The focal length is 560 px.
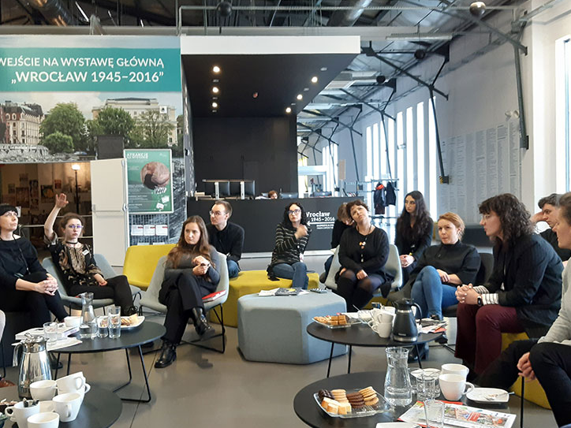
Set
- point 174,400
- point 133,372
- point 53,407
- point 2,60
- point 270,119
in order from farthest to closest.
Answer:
1. point 270,119
2. point 2,60
3. point 133,372
4. point 174,400
5. point 53,407

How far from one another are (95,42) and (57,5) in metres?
1.87

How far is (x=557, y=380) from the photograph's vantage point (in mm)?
2451

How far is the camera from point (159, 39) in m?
9.71

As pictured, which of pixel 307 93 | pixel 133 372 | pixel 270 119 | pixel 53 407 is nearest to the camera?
pixel 53 407

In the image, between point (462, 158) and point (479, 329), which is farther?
point (462, 158)

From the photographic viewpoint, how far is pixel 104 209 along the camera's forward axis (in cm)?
946

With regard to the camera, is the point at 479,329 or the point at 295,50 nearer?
the point at 479,329

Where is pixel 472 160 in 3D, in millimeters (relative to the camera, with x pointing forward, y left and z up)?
(12607, -4130, 1184)

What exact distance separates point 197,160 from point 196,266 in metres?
11.9

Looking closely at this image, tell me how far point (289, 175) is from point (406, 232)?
10909mm

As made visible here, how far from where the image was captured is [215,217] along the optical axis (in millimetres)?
5982

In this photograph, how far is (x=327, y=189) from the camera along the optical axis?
2847 centimetres

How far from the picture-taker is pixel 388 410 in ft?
7.06

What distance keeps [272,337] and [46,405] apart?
2451 millimetres

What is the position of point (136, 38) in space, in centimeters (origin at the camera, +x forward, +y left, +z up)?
(962, 257, 302)

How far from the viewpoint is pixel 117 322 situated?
348 cm

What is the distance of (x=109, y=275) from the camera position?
5399 mm

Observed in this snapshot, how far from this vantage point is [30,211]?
45.4 ft

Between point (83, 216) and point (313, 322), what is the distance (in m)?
10.6

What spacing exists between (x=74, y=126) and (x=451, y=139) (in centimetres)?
867

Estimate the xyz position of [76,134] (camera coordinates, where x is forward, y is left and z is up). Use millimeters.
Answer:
(9556, 3576, 1365)
